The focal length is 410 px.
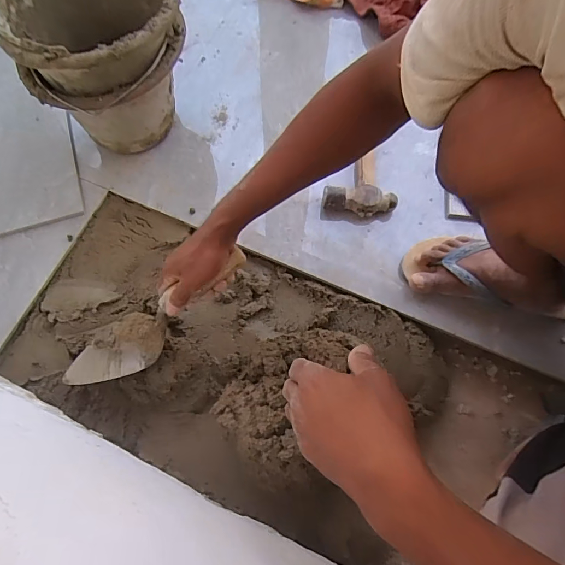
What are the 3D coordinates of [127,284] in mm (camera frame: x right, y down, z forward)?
(-257, 5, 658)

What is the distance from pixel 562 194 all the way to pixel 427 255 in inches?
14.47

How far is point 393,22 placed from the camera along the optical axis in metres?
0.827

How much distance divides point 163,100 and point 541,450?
2.296 feet

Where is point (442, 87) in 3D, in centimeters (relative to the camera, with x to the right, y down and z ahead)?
(11.3, -13.8, 31.2)

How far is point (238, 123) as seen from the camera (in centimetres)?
77.0

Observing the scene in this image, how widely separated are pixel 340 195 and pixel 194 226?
246 mm

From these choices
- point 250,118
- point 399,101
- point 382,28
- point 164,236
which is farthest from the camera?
point 382,28

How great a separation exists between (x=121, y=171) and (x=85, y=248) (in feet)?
0.502

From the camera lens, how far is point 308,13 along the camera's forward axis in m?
0.881

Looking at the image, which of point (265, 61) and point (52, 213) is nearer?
point (52, 213)

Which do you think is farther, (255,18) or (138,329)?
(255,18)

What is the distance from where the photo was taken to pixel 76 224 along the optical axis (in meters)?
0.683

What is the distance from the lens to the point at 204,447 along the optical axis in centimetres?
57.2

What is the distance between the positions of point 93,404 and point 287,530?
338 millimetres

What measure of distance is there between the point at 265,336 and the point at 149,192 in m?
0.320

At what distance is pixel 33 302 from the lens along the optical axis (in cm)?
63.6

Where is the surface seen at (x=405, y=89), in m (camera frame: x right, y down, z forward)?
(0.095, -0.149, 0.339)

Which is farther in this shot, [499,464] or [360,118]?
[499,464]

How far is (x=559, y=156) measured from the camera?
25.6 centimetres

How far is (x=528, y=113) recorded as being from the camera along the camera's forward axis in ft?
0.824

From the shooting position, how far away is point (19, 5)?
23.55 inches

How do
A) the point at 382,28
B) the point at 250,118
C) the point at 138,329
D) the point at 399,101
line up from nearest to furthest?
the point at 399,101, the point at 138,329, the point at 250,118, the point at 382,28
